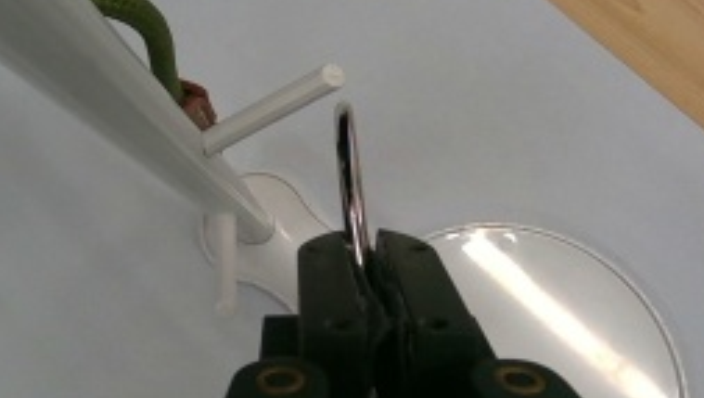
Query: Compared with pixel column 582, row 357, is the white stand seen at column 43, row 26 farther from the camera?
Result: No.
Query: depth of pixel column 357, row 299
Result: Approximately 8.9 cm.
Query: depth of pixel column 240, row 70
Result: Approximately 33.9 cm.
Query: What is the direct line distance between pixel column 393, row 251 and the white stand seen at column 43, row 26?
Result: Approximately 7.0 cm.
